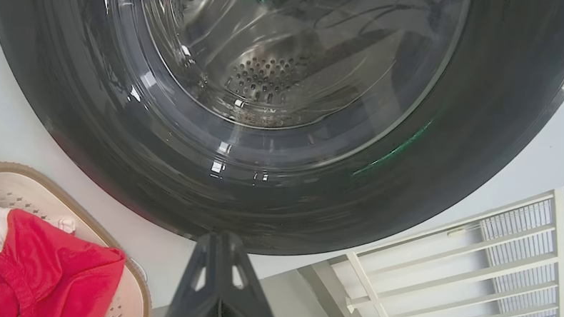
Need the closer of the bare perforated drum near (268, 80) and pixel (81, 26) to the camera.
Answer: Pixel (81, 26).
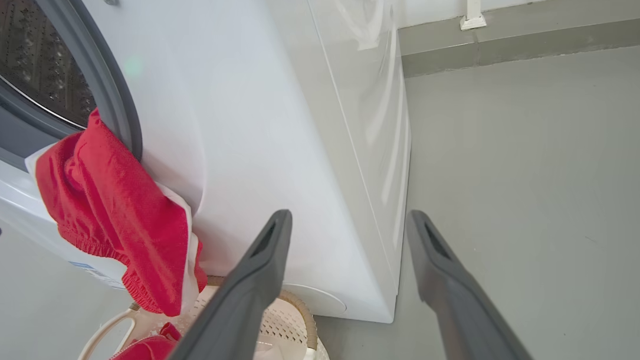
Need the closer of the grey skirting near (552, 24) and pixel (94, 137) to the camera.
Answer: Pixel (94, 137).
